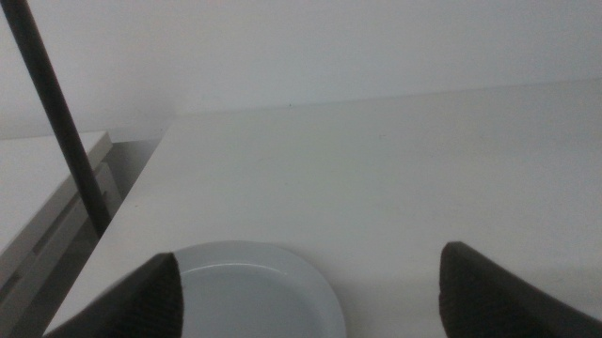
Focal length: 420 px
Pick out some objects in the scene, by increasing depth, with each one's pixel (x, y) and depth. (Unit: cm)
white plate: [232, 289], 32.4 cm
black pole: [26, 36], 33.9 cm
white drawer cabinet: [42, 210], 44.9 cm

